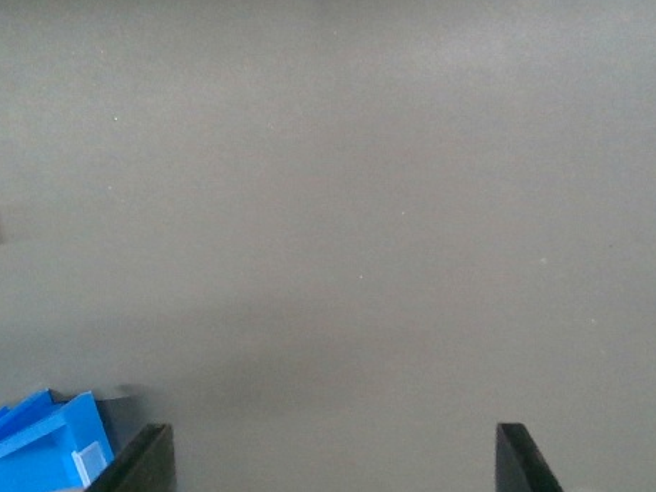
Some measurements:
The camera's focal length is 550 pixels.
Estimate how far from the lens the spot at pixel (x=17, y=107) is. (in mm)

Estimated at 571mm.

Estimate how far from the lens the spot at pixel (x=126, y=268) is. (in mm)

Estimated at 601mm.

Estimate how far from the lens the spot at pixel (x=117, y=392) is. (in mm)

Estimated at 635mm.

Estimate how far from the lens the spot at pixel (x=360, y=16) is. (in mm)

Estimated at 525mm.

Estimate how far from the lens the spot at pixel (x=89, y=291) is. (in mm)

Estimated at 609mm.

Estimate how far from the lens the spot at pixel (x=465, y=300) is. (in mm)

Estimated at 579mm.

